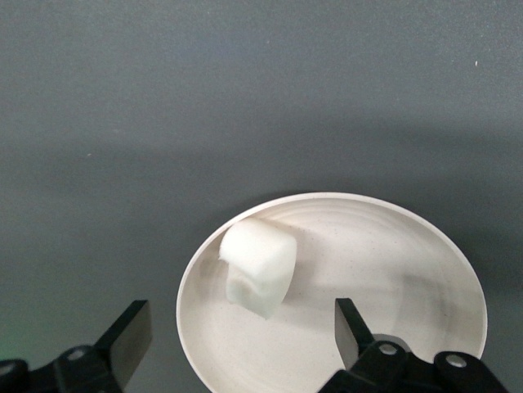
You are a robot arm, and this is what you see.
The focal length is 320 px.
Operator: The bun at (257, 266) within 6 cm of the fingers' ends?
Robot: Yes
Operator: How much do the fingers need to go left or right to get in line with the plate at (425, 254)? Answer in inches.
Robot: 4.4 in right
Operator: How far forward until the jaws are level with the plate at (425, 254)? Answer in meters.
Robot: 0.037 m
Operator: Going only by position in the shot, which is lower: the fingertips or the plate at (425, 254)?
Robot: The fingertips
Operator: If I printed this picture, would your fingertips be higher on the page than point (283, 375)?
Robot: Yes
